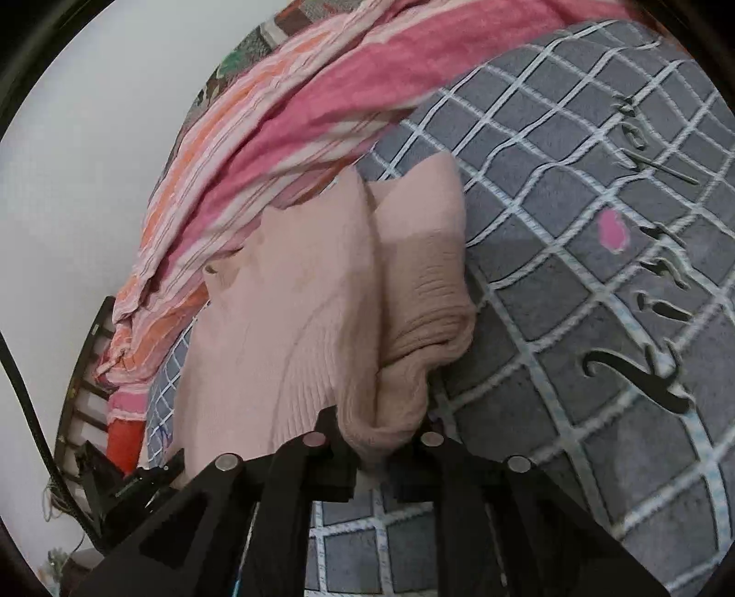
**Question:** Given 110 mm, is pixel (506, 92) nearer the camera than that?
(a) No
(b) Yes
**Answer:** (a) No

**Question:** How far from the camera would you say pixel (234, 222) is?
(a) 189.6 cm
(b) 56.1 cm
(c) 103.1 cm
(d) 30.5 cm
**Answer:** (d) 30.5 cm

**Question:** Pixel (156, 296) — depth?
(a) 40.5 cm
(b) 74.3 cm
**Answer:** (a) 40.5 cm

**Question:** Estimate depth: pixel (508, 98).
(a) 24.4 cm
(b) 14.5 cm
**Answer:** (b) 14.5 cm

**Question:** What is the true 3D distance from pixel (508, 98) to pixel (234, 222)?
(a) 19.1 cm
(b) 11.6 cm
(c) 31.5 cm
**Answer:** (c) 31.5 cm

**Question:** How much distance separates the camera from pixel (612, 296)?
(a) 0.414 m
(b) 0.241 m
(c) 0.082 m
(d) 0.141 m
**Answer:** (c) 0.082 m

